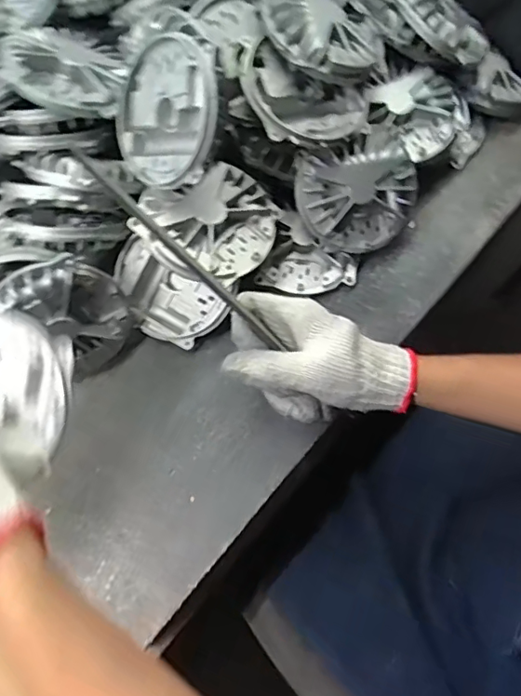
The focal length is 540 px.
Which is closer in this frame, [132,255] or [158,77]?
[158,77]

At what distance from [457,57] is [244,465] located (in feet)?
1.356

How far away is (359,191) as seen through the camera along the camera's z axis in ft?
1.501

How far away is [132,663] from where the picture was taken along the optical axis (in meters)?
0.310

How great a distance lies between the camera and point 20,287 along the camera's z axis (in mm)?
414

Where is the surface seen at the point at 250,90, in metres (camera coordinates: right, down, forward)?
(-0.008, -0.202, 0.409)

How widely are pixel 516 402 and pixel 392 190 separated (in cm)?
20.6

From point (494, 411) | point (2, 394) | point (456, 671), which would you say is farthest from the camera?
point (456, 671)

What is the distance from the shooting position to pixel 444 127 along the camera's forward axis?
48.1cm

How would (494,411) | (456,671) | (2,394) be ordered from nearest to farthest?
(2,394), (494,411), (456,671)

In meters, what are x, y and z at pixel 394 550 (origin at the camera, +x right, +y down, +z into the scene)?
(0.137, 0.204, 0.556)

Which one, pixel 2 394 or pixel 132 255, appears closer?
pixel 2 394

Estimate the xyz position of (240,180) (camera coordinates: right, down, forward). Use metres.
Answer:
(-0.017, -0.144, 0.454)

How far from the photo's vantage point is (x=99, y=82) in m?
0.439

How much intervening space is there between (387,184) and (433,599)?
15.27 inches

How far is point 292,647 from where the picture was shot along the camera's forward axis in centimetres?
56.1

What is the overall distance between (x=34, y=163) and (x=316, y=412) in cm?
31.3

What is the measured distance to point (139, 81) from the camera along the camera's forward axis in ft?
1.341

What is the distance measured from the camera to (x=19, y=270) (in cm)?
41.8

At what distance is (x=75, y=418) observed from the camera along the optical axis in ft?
1.571

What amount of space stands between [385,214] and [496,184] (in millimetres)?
150
